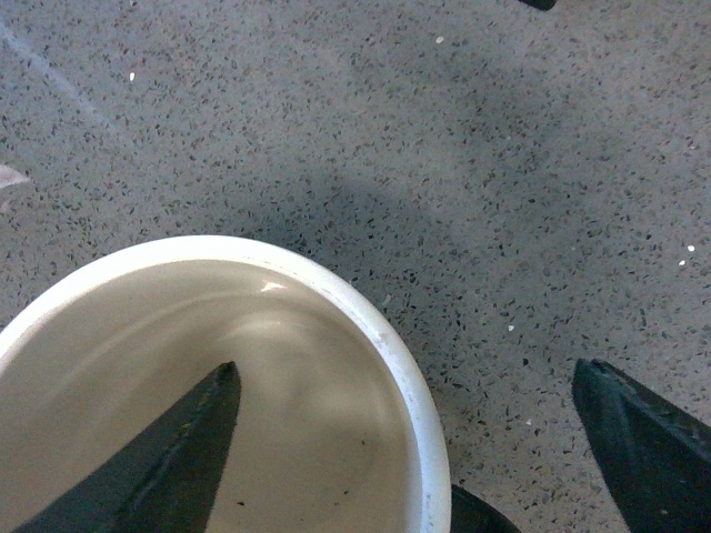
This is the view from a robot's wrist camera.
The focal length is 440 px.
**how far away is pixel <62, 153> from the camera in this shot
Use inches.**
7.7 inches

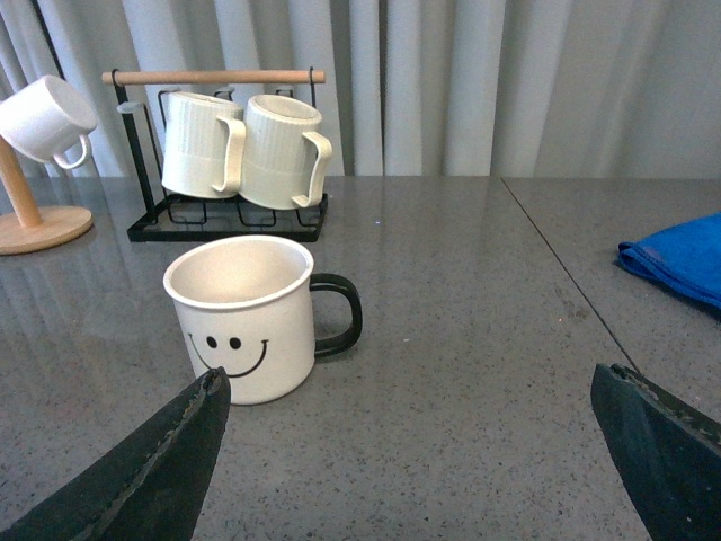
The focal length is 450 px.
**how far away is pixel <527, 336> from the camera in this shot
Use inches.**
14.4 inches

